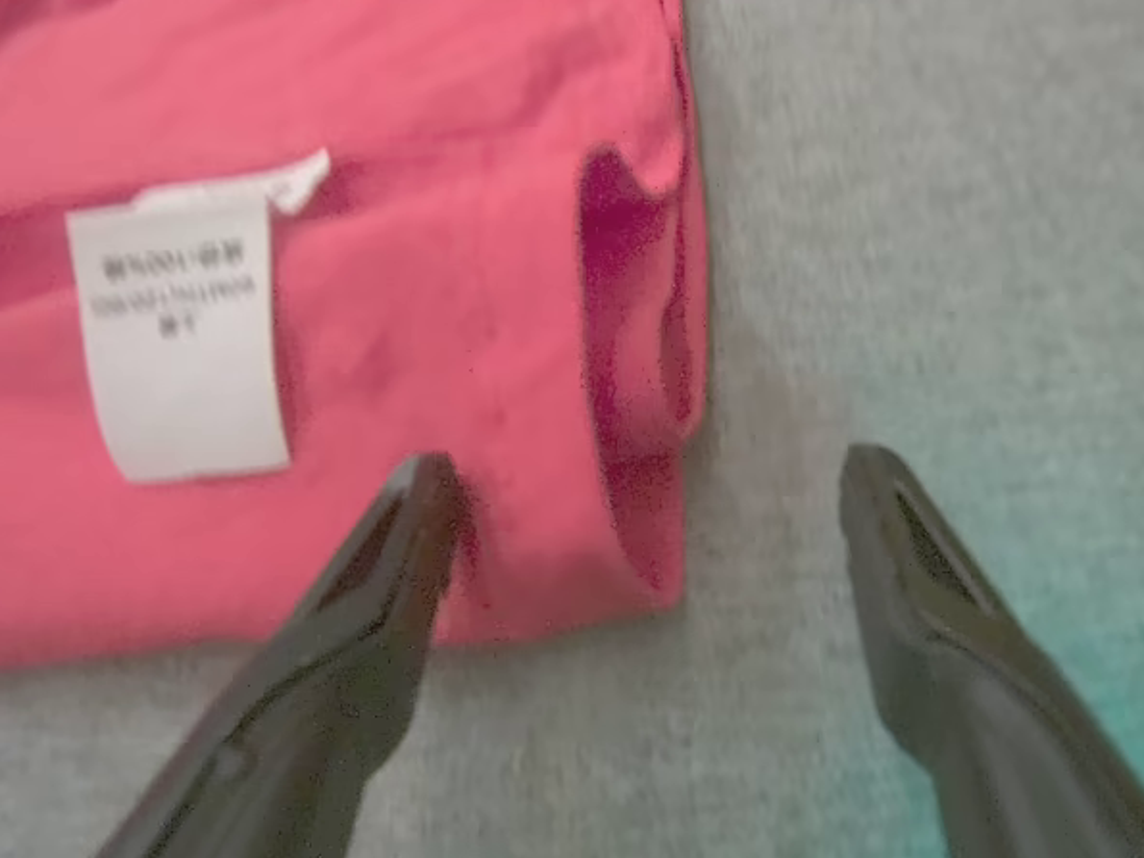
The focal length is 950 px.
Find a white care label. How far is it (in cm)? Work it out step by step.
Location: (166, 252)
Edges: (196, 185), (236, 473)
Apparent size = sqrt((236 - 196)^2 + (473 - 185)^2) = 291 px
Actual size ≈ 3.6 cm
Distance = focal length * actual size / apparent size = 950 * 3.6 / 291 = 11.8 cm
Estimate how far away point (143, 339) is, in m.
0.12
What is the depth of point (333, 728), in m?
0.07
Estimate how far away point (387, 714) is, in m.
0.09
